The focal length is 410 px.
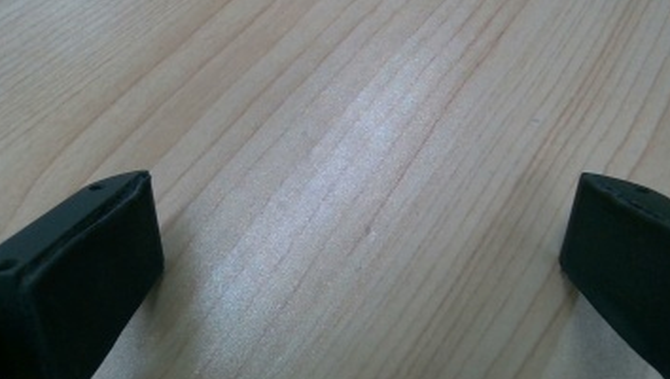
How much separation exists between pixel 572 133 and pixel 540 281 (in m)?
0.044

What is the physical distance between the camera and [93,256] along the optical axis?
6.7 centimetres

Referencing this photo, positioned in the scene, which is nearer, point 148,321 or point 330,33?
point 148,321

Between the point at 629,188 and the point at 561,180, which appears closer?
the point at 629,188

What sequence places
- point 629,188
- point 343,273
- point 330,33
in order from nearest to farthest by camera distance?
1. point 629,188
2. point 343,273
3. point 330,33

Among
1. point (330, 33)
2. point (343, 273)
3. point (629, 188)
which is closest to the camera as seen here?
point (629, 188)

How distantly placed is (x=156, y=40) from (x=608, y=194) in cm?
12.3

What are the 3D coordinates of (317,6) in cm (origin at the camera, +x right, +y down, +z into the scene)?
(-0.6, -5.7, 12.9)

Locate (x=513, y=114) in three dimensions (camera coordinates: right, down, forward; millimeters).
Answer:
(50, -21, 115)

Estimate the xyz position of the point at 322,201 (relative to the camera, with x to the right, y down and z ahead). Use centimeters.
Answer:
(-0.3, 0.3, 10.5)

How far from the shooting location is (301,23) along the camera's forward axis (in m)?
0.127

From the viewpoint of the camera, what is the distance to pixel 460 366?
0.297 feet

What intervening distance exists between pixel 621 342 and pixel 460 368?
3.8 centimetres

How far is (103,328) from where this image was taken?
0.228 feet

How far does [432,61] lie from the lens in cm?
12.2

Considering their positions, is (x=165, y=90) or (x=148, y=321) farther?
(x=165, y=90)

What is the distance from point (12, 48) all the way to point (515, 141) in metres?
0.148

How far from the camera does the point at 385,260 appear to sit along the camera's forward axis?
99 millimetres

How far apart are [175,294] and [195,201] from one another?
0.076 ft

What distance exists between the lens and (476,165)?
10.9 cm

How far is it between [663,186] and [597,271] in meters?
0.049

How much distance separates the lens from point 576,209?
83 millimetres

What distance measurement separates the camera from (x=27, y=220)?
0.334 ft
